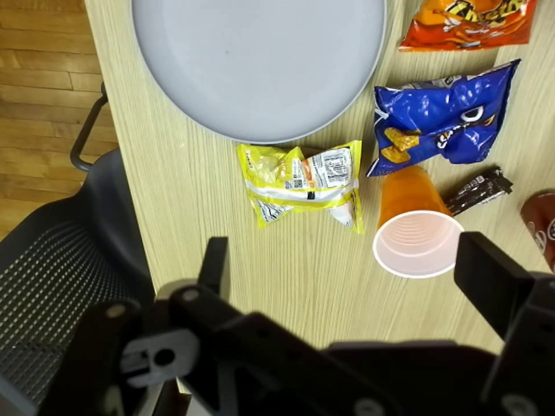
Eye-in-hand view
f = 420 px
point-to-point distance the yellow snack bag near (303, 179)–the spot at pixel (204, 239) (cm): 21.3
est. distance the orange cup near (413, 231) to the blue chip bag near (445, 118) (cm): 13.8
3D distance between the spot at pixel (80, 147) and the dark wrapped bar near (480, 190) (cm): 94.9
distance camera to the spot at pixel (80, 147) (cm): 107.8
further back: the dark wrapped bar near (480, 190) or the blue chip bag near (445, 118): dark wrapped bar
